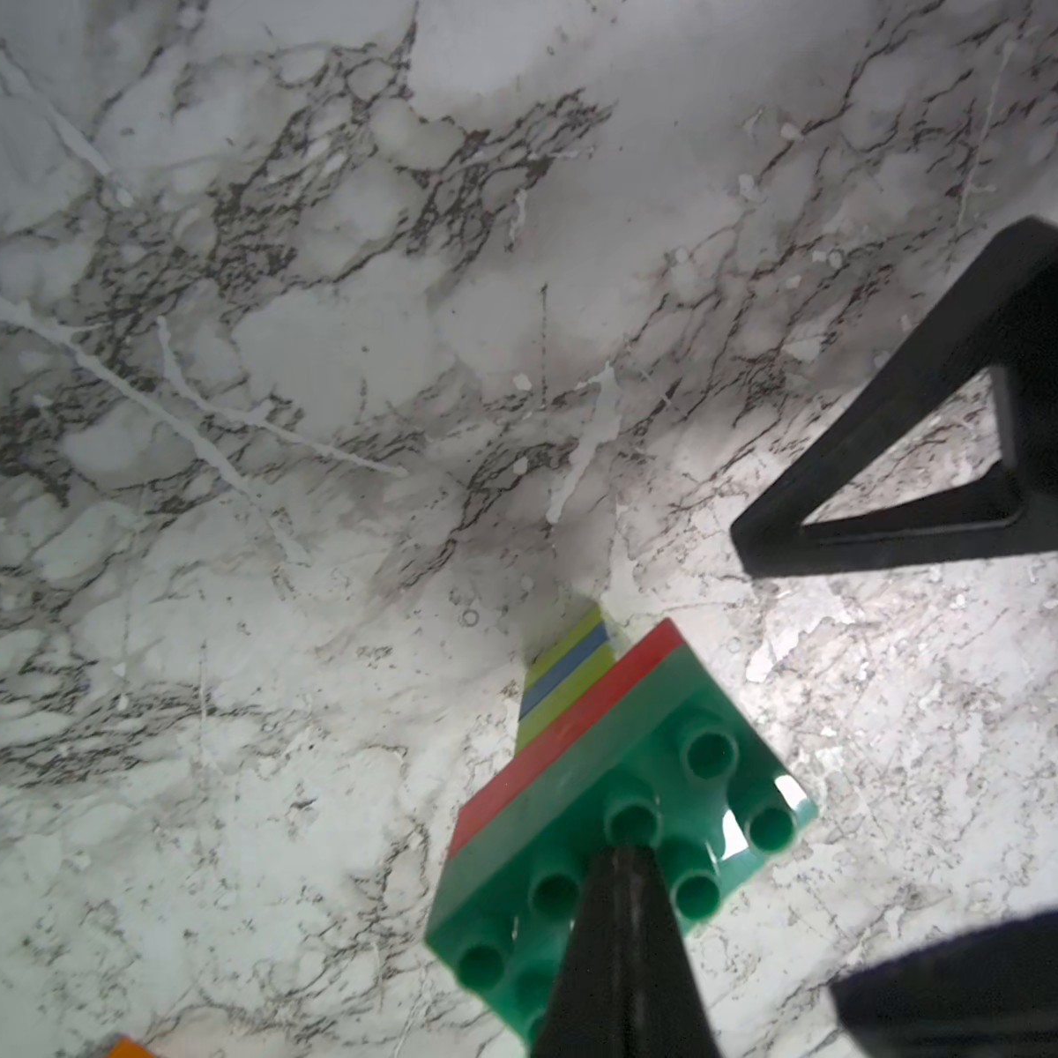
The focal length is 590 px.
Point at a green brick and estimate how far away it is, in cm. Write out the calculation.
Position in the image: (621, 787)
Edges: (469, 989), (751, 728)
Size in pixels = sqrt((751 - 469)^2 + (989 - 728)^2) = 384 px
Real size ≈ 5.7 cm
Depth = focal length * real size / size in pixels = 590 * 5.7 / 384 = 8.8 cm
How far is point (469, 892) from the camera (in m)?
0.092
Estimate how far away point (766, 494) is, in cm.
12.7
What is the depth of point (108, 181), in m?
0.154
